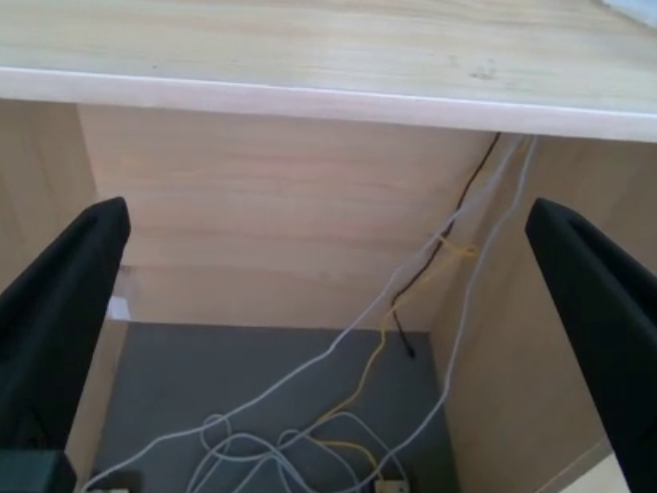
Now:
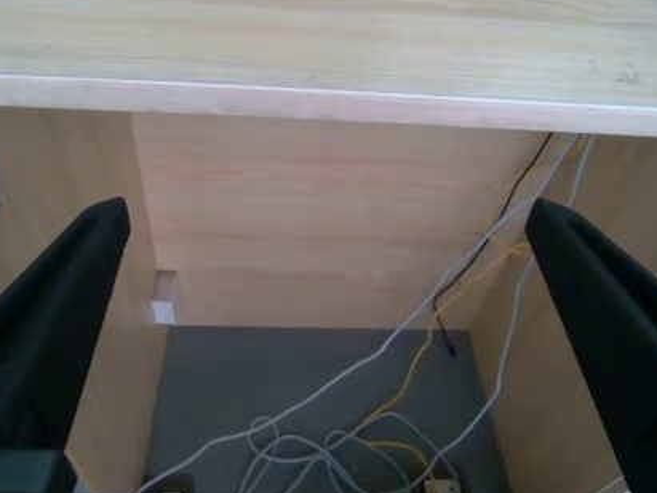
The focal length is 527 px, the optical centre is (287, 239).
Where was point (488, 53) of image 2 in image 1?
[349, 46]
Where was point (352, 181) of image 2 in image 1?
[301, 180]
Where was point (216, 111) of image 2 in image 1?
[63, 98]
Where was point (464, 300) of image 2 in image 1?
[421, 301]
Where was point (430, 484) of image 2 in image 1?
[380, 484]
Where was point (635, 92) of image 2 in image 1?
[489, 87]
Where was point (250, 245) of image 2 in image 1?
[203, 242]
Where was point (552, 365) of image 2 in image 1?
[498, 367]
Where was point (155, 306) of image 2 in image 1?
[108, 301]
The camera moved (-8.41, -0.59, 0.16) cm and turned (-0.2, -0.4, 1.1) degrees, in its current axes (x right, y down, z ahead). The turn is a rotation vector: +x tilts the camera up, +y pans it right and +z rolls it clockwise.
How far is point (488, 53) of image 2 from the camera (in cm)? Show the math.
In image 1: (349, 46)
Lens distortion: small
With the camera's turn undone = (349, 46) rotated by (0.2, 0.4, -1.1) degrees = (349, 43)
Parallax in x = 349 − 488 = -139 px
Pixels from centre = 349 − 287 = 62 px
Depth = (focal length × move right − pixels from centre × move ahead) ÷ parallax = (527 × (-8.41) − 62 × 0.16) ÷ (-139) = (-4432.07 − 9.92) ÷ (-139) = -4441.99 ÷ (-139) = 32.0 cm
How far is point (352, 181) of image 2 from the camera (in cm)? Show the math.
In image 1: (301, 180)
Lens distortion: small
With the camera's turn undone = (301, 180) rotated by (0.2, 0.4, -1.1) degrees = (304, 178)
Parallax in x = 304 − 352 = -48 px
Pixels from centre = 304 − 287 = 17 px
Depth = (focal length × move right − pixels from centre × move ahead) ÷ parallax = (527 × (-8.41) − 17 × 0.16) ÷ (-48) = (-4432.07 − 2.72) ÷ (-48) = -4434.79 ÷ (-48) = 92.4 cm
